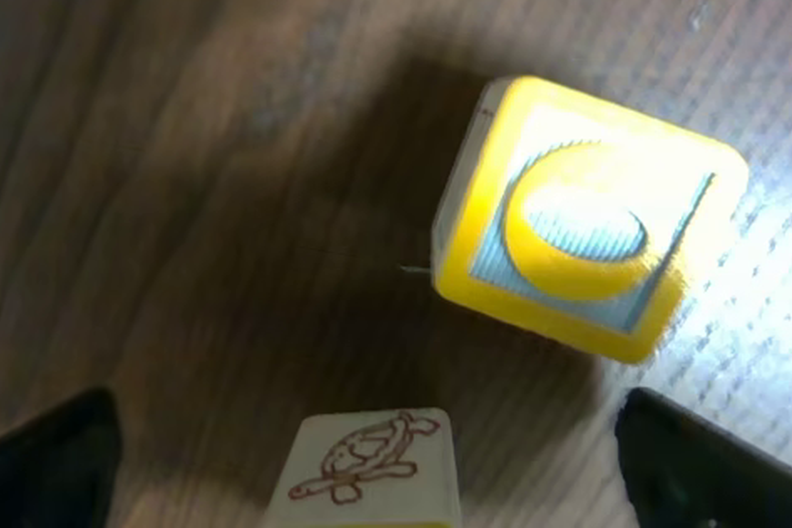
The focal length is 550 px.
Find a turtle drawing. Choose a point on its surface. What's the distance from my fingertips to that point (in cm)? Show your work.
Where the fingertips would meet: at (358, 419), depth ≈ 9.5 cm
Turtle drawing: at (362, 460), depth ≈ 9.4 cm
Forward = object depth - fingertip depth = 9.4 - 9.5 = -0.1 cm
Right of the fingertips ≈ 0.1 cm
Down from the fingertips ≈ 0.7 cm
Total distance = √(forward² + right² + down²) = √((-0.1)² + 0.1² + 0.7²) = 0.7 cm
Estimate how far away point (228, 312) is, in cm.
10.8
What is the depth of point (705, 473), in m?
0.07
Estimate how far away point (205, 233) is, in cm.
10.5
